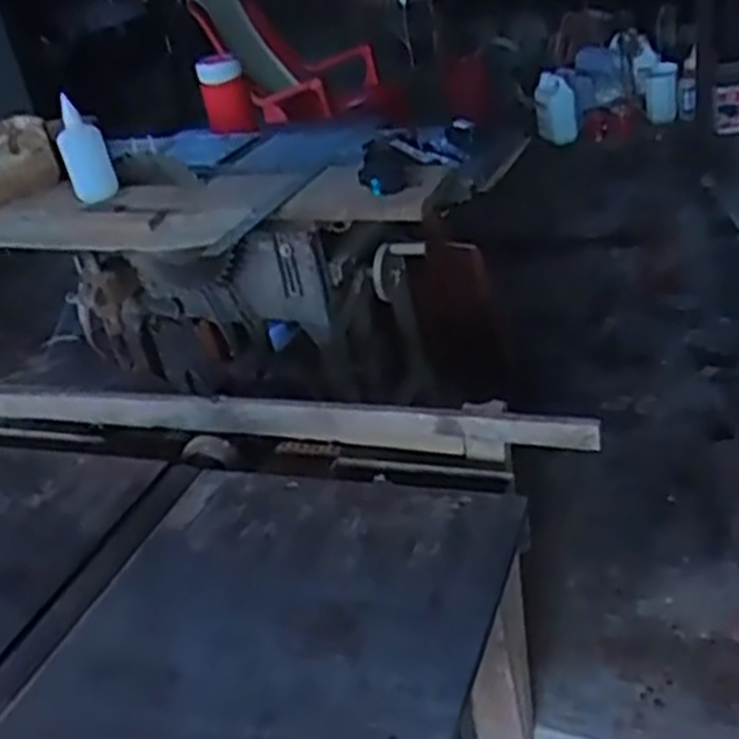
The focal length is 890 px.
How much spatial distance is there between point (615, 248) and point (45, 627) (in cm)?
215.7

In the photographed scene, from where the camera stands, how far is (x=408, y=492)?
3.619ft

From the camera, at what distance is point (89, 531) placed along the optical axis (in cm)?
116.2

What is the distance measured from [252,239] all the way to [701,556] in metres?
1.045

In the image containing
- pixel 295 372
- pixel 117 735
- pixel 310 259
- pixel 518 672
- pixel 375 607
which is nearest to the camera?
pixel 117 735

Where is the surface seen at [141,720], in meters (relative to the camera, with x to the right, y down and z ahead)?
(-0.217, 0.335, 0.865)

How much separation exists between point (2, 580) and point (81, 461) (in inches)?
8.68

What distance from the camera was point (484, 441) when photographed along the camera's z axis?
1.157 m

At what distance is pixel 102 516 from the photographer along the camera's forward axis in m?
1.182

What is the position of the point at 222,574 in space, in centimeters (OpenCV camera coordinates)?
(-16.6, 23.3, 102.7)

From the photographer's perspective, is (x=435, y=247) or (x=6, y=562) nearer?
(x=6, y=562)

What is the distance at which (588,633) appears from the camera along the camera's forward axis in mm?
1613

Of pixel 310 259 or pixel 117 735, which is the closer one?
pixel 117 735

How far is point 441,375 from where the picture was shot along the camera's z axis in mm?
2061

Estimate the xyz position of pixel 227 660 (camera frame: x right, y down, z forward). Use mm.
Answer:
(-143, 293, 908)

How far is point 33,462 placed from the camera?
4.270ft

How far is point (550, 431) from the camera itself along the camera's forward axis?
1.109 meters

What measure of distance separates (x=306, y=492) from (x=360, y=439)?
5.17 inches

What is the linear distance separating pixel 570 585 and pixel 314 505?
0.792 metres

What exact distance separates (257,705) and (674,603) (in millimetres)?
1012

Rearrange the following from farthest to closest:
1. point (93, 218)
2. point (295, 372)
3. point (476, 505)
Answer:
1. point (295, 372)
2. point (93, 218)
3. point (476, 505)

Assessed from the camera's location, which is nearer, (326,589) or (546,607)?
(326,589)

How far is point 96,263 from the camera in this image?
5.933ft
